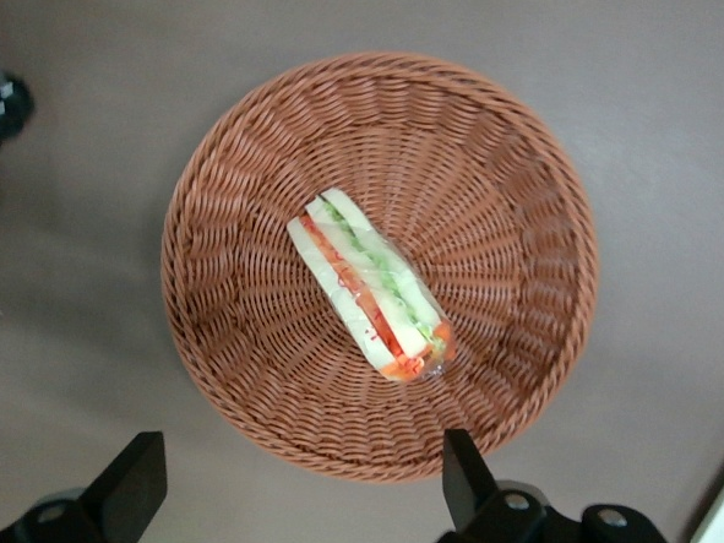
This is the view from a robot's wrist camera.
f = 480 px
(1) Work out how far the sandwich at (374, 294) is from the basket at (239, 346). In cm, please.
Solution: Around 14.6 centimeters.
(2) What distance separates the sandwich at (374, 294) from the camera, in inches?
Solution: The depth is 10.5 inches.
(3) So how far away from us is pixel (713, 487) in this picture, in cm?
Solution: Depth: 40.0 centimeters.
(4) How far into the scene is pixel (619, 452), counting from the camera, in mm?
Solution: About 396 millimeters.
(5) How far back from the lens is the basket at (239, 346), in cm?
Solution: It's about 36.3 centimeters away.
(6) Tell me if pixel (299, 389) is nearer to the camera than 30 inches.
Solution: Yes.
